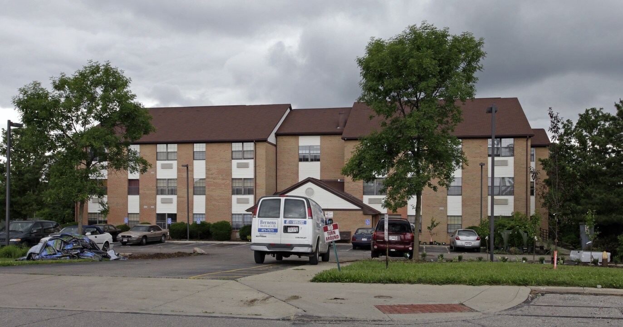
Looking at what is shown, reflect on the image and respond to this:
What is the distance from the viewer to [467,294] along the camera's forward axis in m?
10.3

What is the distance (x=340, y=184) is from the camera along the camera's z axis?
4744 centimetres

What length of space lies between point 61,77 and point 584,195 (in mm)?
30914

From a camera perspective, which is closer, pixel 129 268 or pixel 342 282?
pixel 342 282

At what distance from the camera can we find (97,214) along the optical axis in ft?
166

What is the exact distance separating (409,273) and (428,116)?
8512 millimetres

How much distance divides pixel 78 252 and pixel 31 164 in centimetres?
3437

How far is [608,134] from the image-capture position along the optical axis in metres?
28.6

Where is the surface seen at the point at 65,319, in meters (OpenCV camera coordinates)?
(-3.76, 2.39, 7.94)

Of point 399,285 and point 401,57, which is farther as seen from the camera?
point 401,57

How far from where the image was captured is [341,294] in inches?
401

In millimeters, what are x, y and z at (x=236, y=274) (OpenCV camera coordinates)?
(-1941, 2889, 13477)

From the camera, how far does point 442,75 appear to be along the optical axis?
65.3ft

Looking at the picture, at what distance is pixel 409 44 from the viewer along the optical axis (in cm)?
1952

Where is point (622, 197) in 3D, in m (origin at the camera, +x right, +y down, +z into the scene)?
(16.32, 1.80, 27.25)

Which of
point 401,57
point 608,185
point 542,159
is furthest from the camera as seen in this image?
point 542,159

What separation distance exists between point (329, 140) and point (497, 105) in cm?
1563

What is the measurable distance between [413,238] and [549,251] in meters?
11.1

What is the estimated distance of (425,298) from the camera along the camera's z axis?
987cm

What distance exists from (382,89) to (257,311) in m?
13.3

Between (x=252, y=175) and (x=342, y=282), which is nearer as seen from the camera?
(x=342, y=282)

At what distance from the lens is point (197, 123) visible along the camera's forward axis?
5109cm

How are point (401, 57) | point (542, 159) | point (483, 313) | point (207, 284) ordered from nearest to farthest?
point (483, 313), point (207, 284), point (401, 57), point (542, 159)
